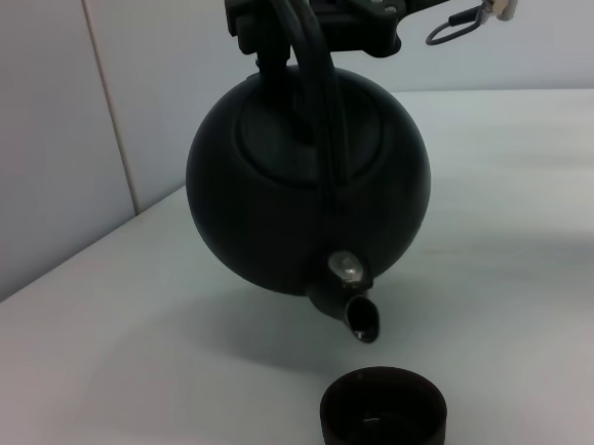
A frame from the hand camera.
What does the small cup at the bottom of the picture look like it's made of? Dark ceramic or plastic
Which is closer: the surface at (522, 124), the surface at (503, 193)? The surface at (503, 193) is closer to the camera.
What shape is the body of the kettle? The kettle's body is round, almost like a ball.
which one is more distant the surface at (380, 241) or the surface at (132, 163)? The surface at (132, 163) is further away.
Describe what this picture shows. A gripper holds a round black kettle tilted with its spout above a small dark cup on a white surface.
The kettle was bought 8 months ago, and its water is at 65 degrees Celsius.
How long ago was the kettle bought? 8 months ago
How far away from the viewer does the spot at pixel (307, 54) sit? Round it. Roughly 0.23 meters.
